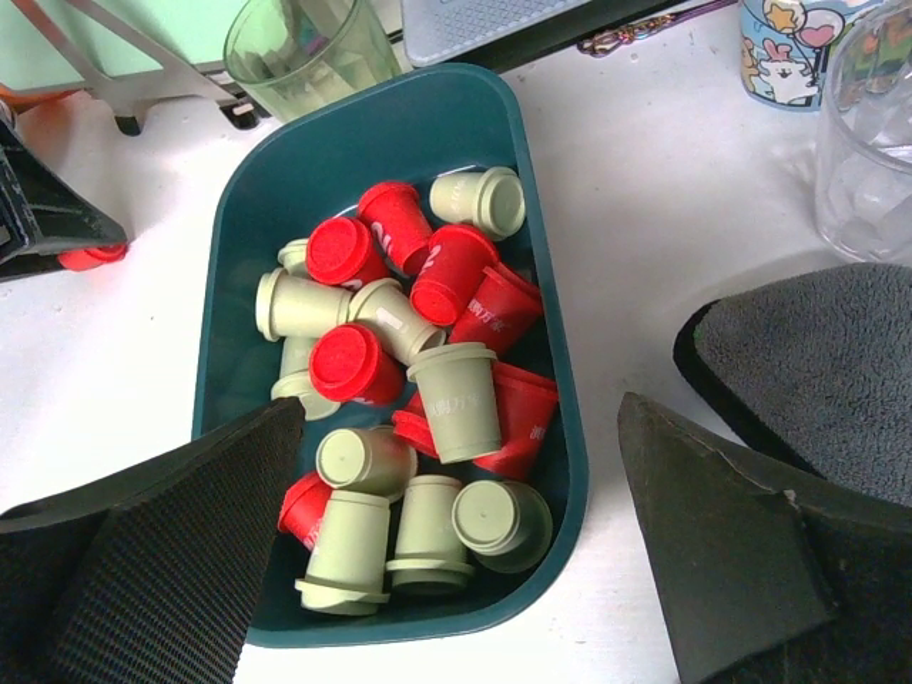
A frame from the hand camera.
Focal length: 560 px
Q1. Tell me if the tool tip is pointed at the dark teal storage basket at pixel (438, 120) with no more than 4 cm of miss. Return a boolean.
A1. true

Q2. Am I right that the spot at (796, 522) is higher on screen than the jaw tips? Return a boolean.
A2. false

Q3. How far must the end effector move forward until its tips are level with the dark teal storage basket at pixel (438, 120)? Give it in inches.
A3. about 7.5 in

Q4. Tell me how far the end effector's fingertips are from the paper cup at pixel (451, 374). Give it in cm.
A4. about 6.3 cm

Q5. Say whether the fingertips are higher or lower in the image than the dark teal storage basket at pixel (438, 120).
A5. lower

